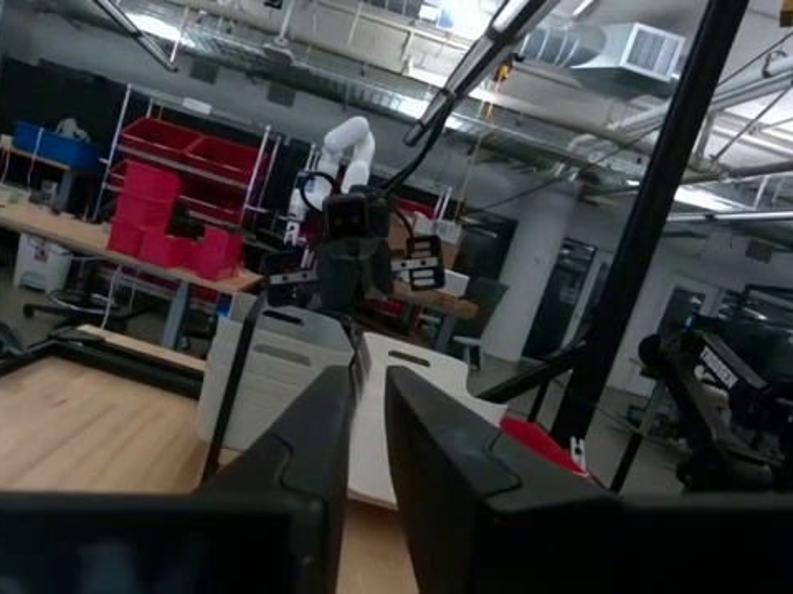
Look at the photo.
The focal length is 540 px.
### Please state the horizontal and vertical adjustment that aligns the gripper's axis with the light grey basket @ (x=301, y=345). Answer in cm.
left by 3 centimeters, down by 16 centimeters

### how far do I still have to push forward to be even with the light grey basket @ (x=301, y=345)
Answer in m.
0.37 meters

